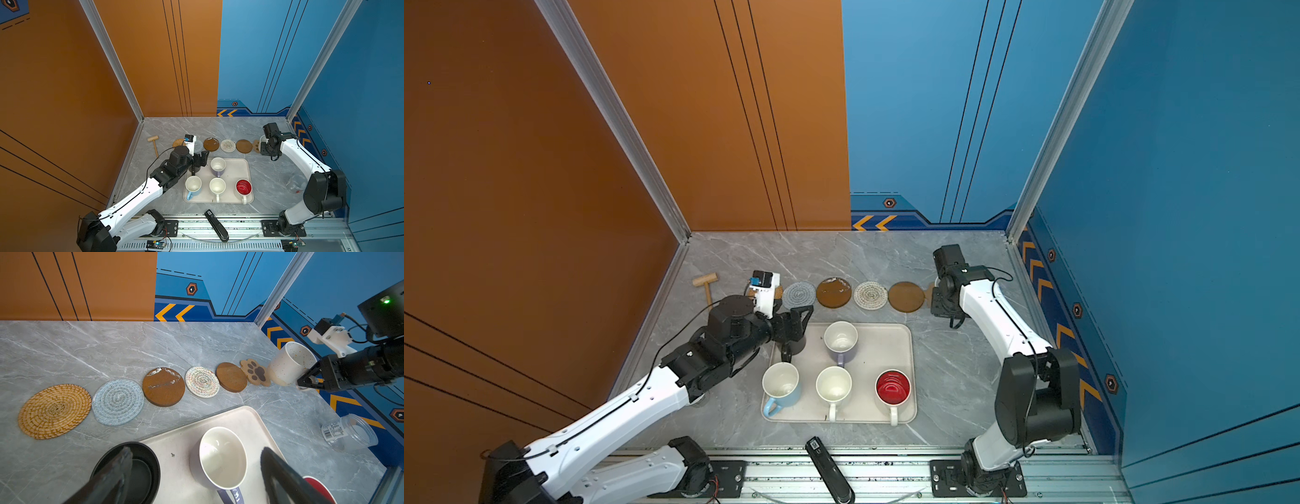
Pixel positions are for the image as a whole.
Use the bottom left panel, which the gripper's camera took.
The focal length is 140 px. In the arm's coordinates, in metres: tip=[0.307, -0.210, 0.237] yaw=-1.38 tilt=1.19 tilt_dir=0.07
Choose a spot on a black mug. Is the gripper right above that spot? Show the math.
Black mug: pixel (142, 474)
Where the gripper would land: (158, 488)
Error right in the picture ~ -0.032 m
Error up in the picture ~ 0.017 m
Picture right, in the arm's axes = (cos(yaw), sin(yaw)) = (cos(-1.38), sin(-1.38)) = (0.190, -0.982)
Picture up, in the arm's axes = (-sin(yaw), cos(yaw)) = (0.982, 0.190)
Move = error right * picture right + error up * picture up = -0.032 * (0.190, -0.982) + 0.017 * (0.982, 0.190) = (0.011, 0.035) m
Goal = tip + move = (0.307, -0.210) + (0.011, 0.035) = (0.318, -0.175) m
Distance to move = sqrt(0.011**2 + 0.035**2) = 0.037 m
Lined up (within 0.02 m)? 0.037 >= 0.02, so no
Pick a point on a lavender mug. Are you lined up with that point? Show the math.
Lavender mug: pixel (220, 461)
Where the gripper would land: (158, 488)
Error right in the picture ~ 0.121 m
Error up in the picture ~ 0.044 m
Picture right, in the arm's axes = (cos(yaw), sin(yaw)) = (cos(-1.38), sin(-1.38)) = (0.190, -0.982)
Picture up, in the arm's axes = (-sin(yaw), cos(yaw)) = (0.982, 0.190)
Move = error right * picture right + error up * picture up = 0.121 * (0.190, -0.982) + 0.044 * (0.982, 0.190) = (0.066, -0.110) m
Goal = tip + move = (0.307, -0.210) + (0.066, -0.110) = (0.373, -0.320) m
Distance to move = sqrt(0.066**2 + (-0.110)**2) = 0.128 m
Lined up (within 0.02 m)? 0.128 >= 0.02, so no
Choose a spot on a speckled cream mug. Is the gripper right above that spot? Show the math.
Speckled cream mug: pixel (288, 363)
Where the gripper would land: (158, 488)
Error right in the picture ~ 0.267 m
Error up in the picture ~ 0.228 m
Picture right, in the arm's axes = (cos(yaw), sin(yaw)) = (cos(-1.38), sin(-1.38)) = (0.190, -0.982)
Picture up, in the arm's axes = (-sin(yaw), cos(yaw)) = (0.982, 0.190)
Move = error right * picture right + error up * picture up = 0.267 * (0.190, -0.982) + 0.228 * (0.982, 0.190) = (0.275, -0.219) m
Goal = tip + move = (0.307, -0.210) + (0.275, -0.219) = (0.582, -0.429) m
Distance to move = sqrt(0.275**2 + (-0.219)**2) = 0.352 m
Lined up (within 0.02 m)? 0.352 >= 0.02, so no
